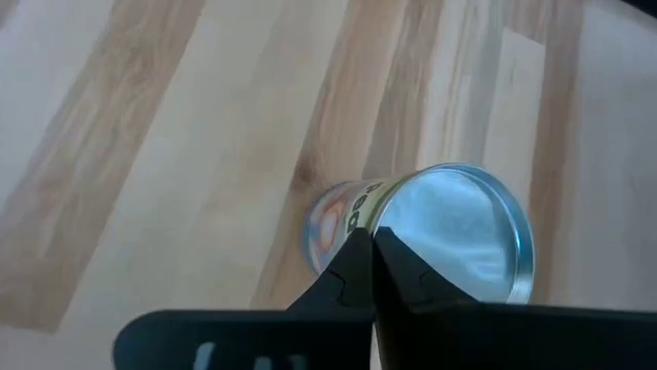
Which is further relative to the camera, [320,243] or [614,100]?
[614,100]

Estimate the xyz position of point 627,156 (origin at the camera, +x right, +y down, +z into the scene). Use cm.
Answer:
(22.3, -2.4, 24.9)

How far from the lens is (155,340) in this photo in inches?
1.35

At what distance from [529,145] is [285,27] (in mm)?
180

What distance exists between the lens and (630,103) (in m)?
0.259

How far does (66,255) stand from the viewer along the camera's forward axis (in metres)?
0.154

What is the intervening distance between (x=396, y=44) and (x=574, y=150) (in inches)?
5.86

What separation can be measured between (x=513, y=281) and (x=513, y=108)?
14.8 centimetres

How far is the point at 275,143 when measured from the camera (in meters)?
0.187

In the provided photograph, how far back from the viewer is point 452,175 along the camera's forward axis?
127mm

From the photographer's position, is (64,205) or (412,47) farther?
(412,47)

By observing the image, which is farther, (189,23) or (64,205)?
(189,23)

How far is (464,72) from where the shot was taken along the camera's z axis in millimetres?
227

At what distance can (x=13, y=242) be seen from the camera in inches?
5.92

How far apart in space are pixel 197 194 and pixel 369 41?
0.141 m

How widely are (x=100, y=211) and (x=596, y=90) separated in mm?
341

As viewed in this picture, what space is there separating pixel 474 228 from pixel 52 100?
0.677 feet

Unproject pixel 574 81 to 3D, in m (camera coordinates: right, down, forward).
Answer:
(0.184, -0.081, 0.250)

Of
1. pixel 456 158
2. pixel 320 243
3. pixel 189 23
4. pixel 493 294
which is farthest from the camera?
pixel 456 158

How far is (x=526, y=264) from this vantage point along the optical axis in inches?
5.15

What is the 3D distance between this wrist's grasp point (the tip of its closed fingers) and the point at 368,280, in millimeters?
39

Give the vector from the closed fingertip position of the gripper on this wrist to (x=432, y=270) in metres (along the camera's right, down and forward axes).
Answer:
(0.012, 0.000, -0.034)

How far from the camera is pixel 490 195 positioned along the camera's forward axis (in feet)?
0.426

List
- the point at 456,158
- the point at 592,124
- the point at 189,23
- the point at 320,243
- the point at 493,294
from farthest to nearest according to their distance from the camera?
the point at 592,124 > the point at 456,158 > the point at 189,23 > the point at 320,243 > the point at 493,294

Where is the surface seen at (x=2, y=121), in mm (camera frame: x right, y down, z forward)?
(-157, -32, 158)

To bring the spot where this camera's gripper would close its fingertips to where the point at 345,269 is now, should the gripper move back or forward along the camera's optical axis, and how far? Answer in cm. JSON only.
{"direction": "back", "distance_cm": 3.4}

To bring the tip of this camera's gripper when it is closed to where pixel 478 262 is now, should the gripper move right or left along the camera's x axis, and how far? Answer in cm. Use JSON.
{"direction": "right", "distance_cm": 4.6}
